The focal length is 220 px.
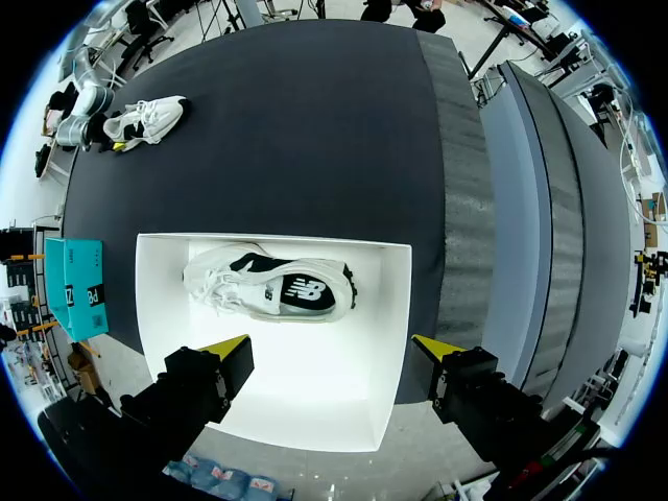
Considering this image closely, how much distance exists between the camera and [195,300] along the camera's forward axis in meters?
0.372

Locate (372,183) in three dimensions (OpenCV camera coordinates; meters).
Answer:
(0.069, -0.126, 0.362)

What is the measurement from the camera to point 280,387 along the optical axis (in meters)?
0.369

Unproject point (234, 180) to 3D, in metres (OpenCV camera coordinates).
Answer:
(-0.184, -0.143, 0.369)

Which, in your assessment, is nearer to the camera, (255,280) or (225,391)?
(225,391)

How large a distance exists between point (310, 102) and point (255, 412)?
1.953 feet

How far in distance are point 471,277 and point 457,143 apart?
0.272 meters

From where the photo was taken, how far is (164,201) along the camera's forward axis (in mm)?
374

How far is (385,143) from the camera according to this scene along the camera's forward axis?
0.360 meters

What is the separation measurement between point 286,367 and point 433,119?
57.2cm

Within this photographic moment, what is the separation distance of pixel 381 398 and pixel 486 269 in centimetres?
31.0

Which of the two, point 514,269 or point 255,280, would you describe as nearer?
point 255,280

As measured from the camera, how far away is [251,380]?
0.371 meters

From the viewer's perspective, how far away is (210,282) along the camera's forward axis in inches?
11.43

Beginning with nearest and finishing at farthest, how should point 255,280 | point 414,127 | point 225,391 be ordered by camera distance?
1. point 225,391
2. point 255,280
3. point 414,127

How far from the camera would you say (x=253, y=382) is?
14.59 inches

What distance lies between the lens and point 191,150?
370 millimetres

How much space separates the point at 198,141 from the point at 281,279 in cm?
36.6

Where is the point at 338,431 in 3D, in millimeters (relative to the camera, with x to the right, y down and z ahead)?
(11, 283, 273)

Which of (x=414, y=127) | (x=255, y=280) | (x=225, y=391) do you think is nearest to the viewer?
(x=225, y=391)

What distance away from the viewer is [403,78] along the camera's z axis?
0.356 metres

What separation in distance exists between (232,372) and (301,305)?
24.6 cm

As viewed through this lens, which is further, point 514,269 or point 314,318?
point 514,269
